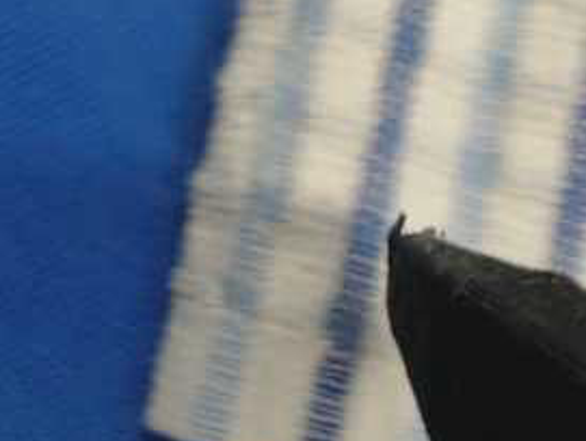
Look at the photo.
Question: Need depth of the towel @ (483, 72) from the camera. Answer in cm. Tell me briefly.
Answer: 18.7 cm from the camera.

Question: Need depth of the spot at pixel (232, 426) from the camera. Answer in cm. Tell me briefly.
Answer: 17.4 cm from the camera.

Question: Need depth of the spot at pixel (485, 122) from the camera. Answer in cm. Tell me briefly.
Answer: 18.6 cm from the camera.

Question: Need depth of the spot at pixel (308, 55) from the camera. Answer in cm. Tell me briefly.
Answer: 18.3 cm from the camera.

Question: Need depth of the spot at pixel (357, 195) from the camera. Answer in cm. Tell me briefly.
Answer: 18.2 cm from the camera.

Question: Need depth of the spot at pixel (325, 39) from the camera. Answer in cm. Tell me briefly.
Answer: 18.4 cm from the camera.

